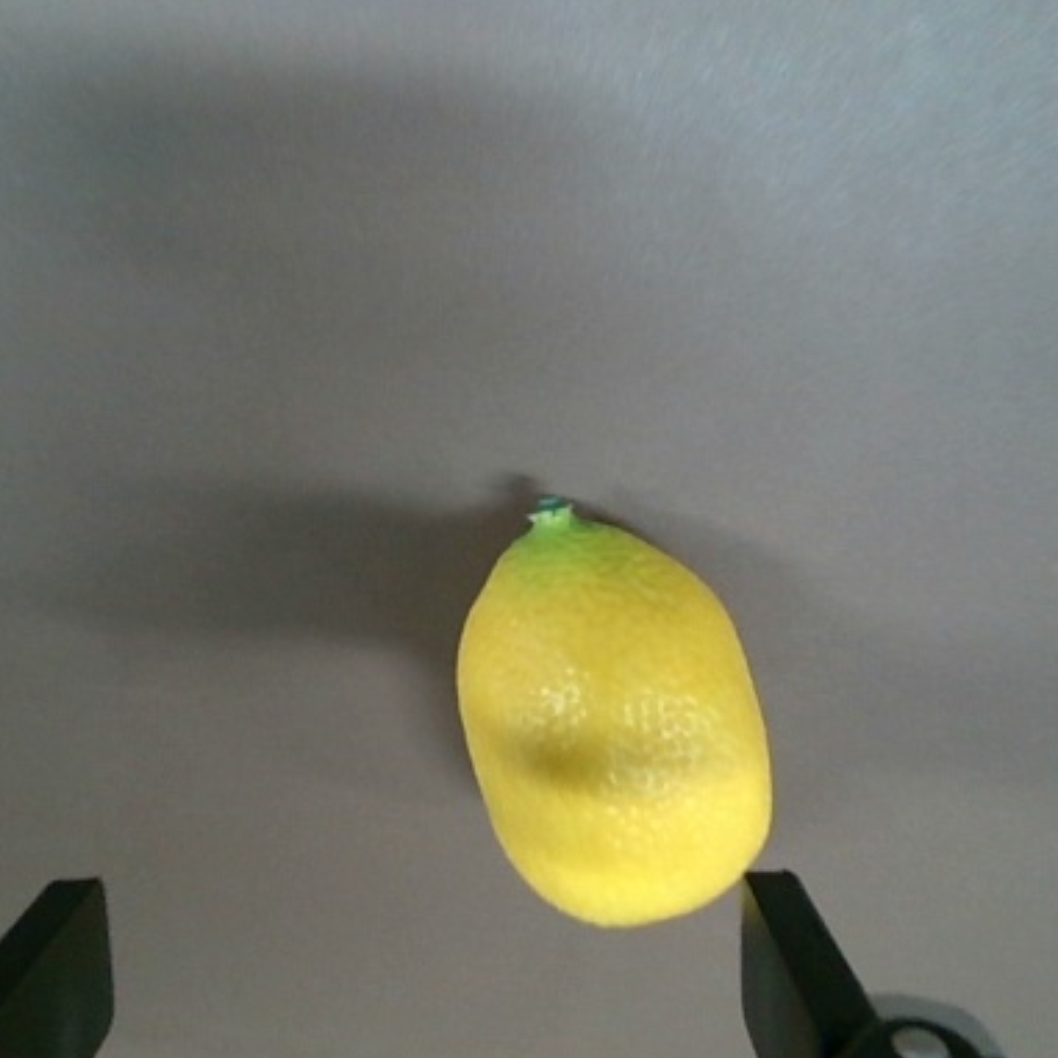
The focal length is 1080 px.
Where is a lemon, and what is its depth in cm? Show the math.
Pixel: (612, 717)
Endpoints: (557, 500), (661, 917)
Span in the image = √((661 − 557)² + (917 − 500)²) = 430 px
Real span ≈ 8.5 cm
Depth = focal length × real span / span in the image = 1080 × 8.5 / 430 = 21.3 cm
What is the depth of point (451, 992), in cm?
28.9
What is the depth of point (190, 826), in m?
0.275
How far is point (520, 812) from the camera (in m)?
0.206
